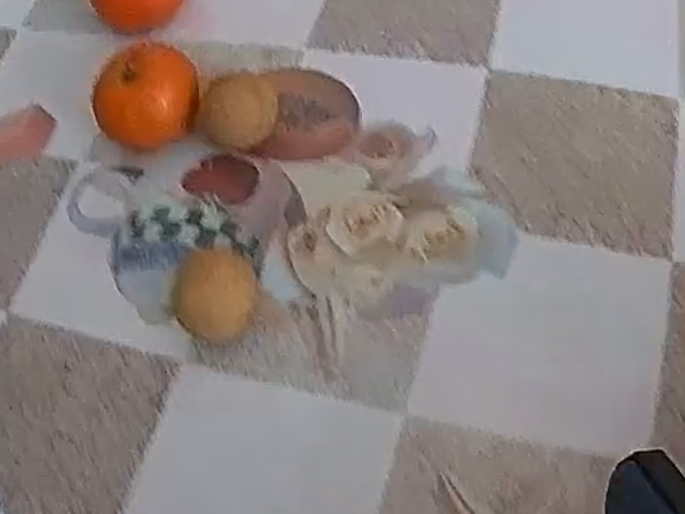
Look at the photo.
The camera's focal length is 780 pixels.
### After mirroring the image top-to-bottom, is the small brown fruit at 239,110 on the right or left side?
left

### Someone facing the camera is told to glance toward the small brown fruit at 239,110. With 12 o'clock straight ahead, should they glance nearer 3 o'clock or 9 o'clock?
3 o'clock

